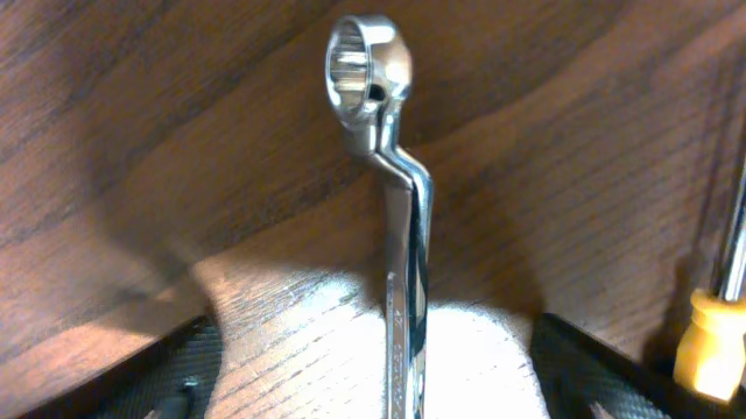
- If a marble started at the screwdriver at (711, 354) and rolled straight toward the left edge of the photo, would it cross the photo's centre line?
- yes
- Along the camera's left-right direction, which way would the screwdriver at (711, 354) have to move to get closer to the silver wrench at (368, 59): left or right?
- left
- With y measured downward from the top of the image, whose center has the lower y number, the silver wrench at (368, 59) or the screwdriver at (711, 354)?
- the silver wrench
